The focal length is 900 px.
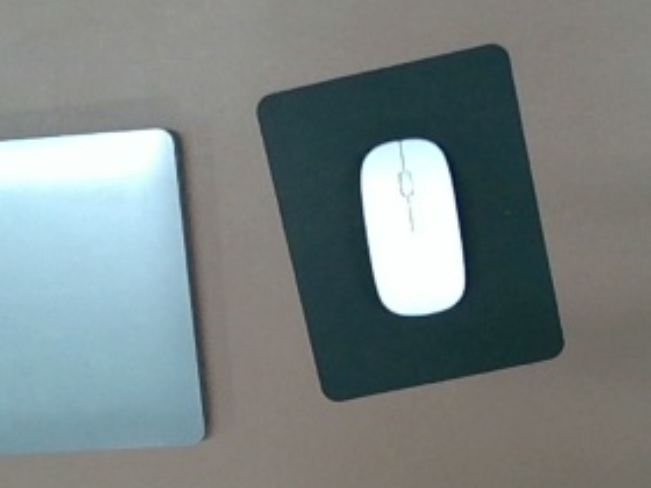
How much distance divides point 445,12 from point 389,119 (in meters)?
0.07

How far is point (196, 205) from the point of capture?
23.48 inches

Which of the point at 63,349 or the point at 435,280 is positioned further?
the point at 63,349

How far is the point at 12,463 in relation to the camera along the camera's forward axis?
632mm

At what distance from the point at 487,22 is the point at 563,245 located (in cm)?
15.1

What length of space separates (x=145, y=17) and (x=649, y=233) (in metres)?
0.35

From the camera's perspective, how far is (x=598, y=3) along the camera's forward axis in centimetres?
55.9

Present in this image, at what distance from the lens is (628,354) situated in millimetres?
589

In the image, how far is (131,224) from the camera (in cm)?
59.0

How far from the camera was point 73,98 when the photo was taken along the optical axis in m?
0.59

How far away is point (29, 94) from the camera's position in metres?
0.59

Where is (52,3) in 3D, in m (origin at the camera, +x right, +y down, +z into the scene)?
(-0.175, -0.154, 0.585)

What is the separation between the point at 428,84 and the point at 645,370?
237 mm

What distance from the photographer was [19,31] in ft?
1.93

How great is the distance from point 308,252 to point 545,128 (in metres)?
0.17

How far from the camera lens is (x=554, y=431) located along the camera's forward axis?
600 millimetres

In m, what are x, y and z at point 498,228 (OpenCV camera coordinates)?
(0.113, -0.010, 0.582)

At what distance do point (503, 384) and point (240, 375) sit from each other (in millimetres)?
177

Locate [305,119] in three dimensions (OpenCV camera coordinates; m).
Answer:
(-0.012, -0.080, 0.582)
